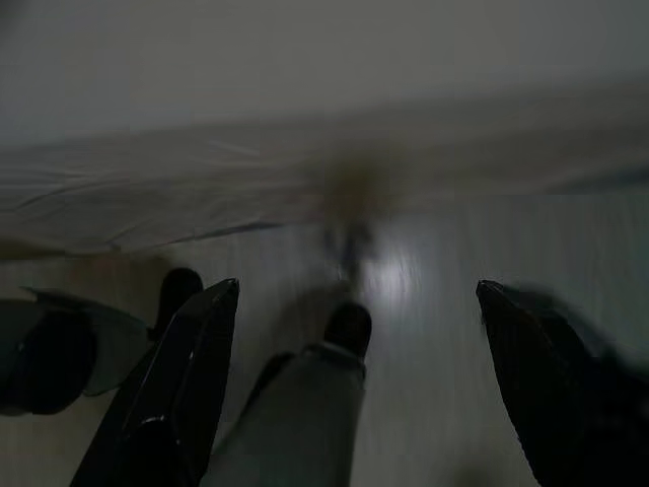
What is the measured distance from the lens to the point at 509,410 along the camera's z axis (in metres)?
0.09

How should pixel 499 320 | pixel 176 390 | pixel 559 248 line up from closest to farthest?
pixel 176 390
pixel 499 320
pixel 559 248

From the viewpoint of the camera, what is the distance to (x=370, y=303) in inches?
25.32

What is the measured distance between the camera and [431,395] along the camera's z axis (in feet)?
2.08

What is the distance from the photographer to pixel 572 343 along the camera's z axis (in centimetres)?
7.7

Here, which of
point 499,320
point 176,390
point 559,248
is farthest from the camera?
point 559,248

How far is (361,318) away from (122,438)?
58.3 cm

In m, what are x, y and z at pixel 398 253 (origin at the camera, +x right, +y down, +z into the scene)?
(0.115, 0.023, 0.641)

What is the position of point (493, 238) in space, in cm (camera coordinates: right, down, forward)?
(25.6, 0.1, 62.2)

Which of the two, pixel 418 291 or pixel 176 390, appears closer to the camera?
pixel 176 390

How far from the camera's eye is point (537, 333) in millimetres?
81

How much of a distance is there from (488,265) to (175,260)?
0.49 metres

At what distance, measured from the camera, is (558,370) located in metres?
0.07

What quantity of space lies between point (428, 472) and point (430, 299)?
268mm

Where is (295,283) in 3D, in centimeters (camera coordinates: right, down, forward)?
(-4.6, 7.2, 65.2)

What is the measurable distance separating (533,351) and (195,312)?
0.228ft

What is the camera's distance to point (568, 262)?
0.60m

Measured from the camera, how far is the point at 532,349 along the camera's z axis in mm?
82

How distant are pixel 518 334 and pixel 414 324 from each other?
566 mm

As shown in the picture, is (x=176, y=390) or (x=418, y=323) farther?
(x=418, y=323)

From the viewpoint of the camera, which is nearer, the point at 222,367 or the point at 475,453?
the point at 222,367

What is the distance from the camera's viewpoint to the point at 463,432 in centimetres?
62.8

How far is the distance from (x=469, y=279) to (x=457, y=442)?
253mm
